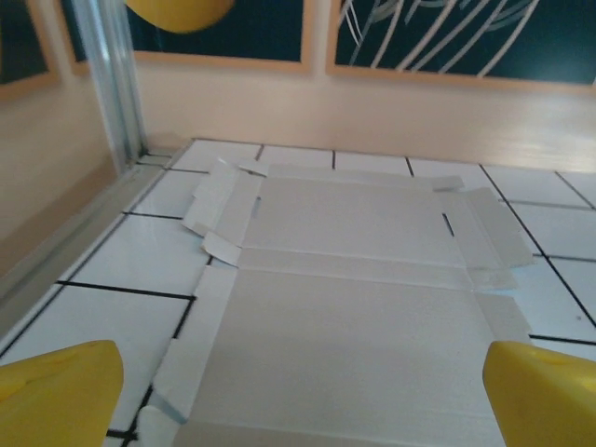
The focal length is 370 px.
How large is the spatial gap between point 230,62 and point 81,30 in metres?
0.169

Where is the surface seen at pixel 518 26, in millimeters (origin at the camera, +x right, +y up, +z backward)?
(250, 224, -410)

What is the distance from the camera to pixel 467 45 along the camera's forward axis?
42.6 centimetres

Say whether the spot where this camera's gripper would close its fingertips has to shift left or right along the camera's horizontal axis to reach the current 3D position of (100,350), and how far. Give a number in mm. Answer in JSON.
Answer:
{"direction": "left", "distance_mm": 47}

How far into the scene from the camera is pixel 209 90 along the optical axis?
0.486 meters

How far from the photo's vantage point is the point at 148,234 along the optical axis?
1.100ft

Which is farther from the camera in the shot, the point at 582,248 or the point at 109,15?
the point at 109,15

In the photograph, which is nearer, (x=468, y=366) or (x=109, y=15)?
(x=468, y=366)

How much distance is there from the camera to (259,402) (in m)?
0.209

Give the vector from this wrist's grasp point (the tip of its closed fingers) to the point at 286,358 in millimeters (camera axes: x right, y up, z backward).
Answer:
(-8, -50, -140)

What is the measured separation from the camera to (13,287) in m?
0.278

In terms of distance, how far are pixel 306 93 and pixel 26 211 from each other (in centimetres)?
34.0

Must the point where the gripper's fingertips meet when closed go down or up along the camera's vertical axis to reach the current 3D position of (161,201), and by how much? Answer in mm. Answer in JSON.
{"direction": "up", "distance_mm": 59}

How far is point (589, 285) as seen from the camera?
0.307 meters

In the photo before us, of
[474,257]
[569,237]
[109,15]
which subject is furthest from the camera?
[109,15]

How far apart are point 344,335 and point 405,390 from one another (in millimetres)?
51

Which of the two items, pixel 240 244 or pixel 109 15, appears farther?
pixel 109 15

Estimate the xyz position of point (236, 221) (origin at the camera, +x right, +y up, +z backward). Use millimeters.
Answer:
(-59, 4, -359)

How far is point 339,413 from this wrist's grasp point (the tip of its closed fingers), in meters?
0.134

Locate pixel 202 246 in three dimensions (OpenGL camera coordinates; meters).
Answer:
(-0.079, -0.017, -0.310)

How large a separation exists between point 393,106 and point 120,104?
0.355 metres

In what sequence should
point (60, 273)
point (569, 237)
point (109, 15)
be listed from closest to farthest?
point (60, 273), point (569, 237), point (109, 15)

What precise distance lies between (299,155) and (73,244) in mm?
286

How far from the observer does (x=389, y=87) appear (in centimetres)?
46.0

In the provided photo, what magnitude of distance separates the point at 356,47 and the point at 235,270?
0.312m

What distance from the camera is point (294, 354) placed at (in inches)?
9.31

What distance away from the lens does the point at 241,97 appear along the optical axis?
48.7cm
